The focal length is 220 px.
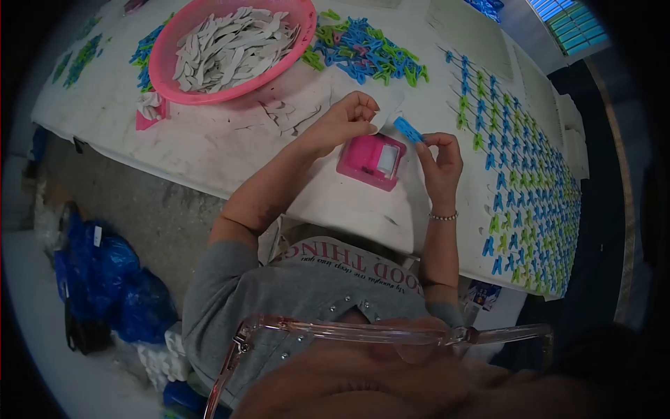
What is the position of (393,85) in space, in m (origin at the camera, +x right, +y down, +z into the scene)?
(0.145, -0.302, 0.418)

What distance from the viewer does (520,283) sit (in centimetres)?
47.8

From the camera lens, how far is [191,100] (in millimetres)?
262

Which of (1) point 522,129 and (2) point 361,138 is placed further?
(1) point 522,129

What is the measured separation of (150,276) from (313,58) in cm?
167.5

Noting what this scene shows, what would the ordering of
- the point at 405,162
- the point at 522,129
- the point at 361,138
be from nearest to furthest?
the point at 361,138, the point at 405,162, the point at 522,129

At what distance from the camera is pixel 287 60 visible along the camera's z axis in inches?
11.30

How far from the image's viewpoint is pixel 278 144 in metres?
0.389

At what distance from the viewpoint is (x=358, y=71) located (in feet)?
1.276

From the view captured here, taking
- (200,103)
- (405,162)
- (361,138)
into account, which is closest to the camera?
(200,103)

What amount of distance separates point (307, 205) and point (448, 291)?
0.317 meters

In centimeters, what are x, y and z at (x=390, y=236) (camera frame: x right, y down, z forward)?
(11.9, 4.3, 41.9)

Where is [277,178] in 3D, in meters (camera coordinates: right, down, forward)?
(-0.080, -0.055, 0.313)

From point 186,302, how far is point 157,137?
0.403 m

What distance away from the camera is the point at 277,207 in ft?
1.160

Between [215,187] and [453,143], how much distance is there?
16.83 inches

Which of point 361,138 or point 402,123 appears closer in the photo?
point 402,123

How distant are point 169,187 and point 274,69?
49.47 inches

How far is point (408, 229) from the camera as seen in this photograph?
1.386 ft

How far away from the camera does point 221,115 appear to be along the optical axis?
36.9 centimetres

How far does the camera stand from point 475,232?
0.451m

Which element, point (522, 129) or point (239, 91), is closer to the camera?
point (239, 91)

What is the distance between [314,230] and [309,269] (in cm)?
30.6
